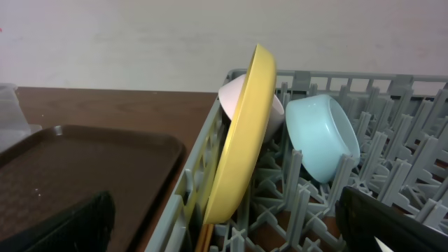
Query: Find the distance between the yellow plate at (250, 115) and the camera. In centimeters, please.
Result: Roughly 16.3 centimeters from the viewpoint.
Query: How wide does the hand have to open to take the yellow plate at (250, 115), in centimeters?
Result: Maybe 2.4 centimeters.
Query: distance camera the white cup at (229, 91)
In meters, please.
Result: I'd say 0.346 meters.
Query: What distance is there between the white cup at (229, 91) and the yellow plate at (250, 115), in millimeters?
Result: That's roughly 189 millimeters.
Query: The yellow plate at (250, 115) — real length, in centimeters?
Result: Estimated 14.6 centimeters.
